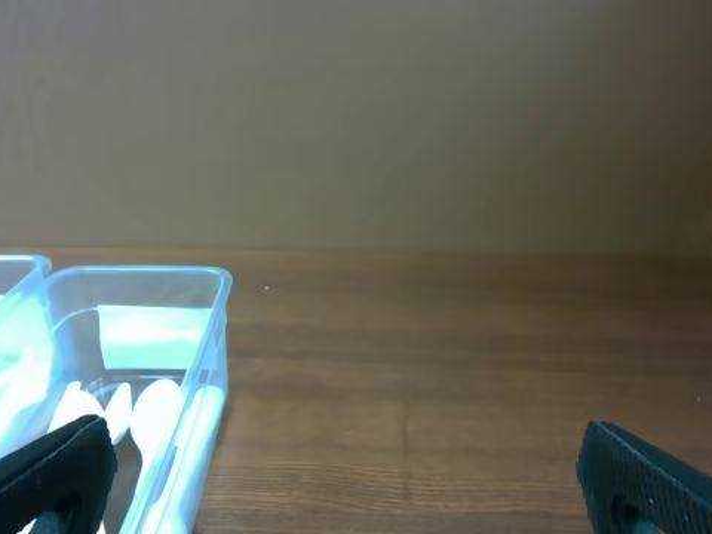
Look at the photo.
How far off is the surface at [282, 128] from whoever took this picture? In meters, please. The depth is 0.559 meters.
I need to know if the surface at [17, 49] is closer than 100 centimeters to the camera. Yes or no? yes
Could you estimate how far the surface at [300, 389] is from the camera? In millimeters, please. Close to 384 millimeters.
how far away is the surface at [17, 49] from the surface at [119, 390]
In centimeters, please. About 41.1 centimeters.
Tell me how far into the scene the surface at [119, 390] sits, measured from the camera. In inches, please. Around 14.1 inches.
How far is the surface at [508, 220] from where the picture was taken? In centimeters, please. 62.3 centimeters from the camera.
